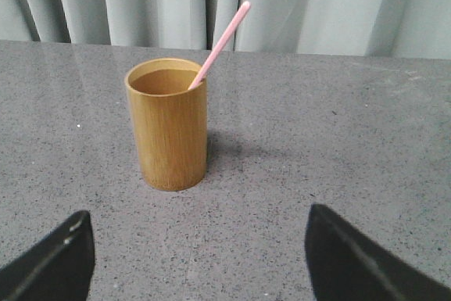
Counting only the direction the gripper points, the bamboo holder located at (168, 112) is ahead of the jaw tips by 250 millimeters.
To reach the bamboo holder, the hand has to go left.
